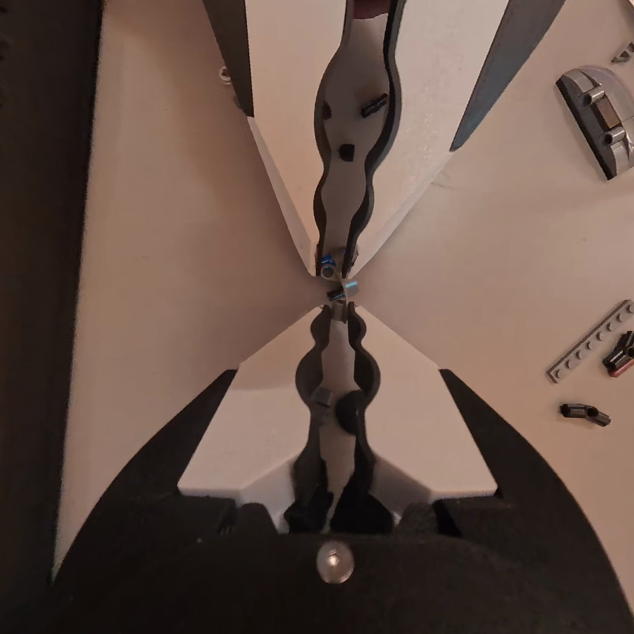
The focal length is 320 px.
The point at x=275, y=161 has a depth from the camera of 11.1 centimetres.
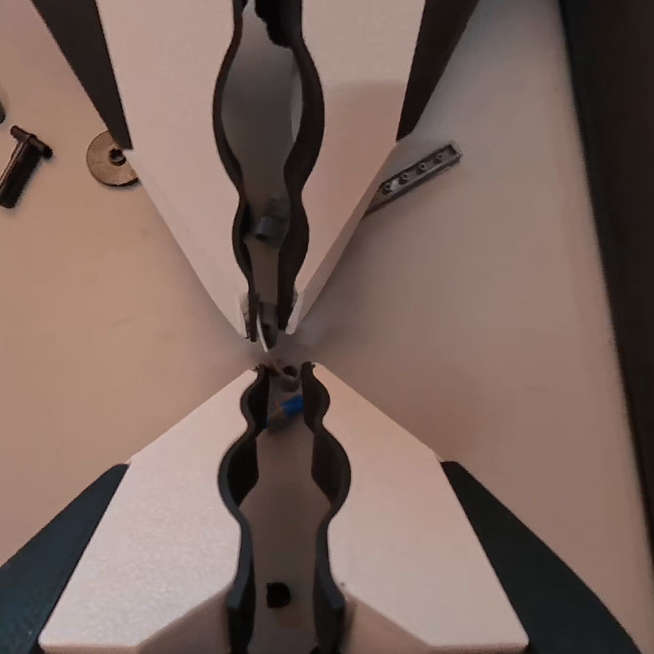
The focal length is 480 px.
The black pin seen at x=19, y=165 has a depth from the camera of 18.8 centimetres.
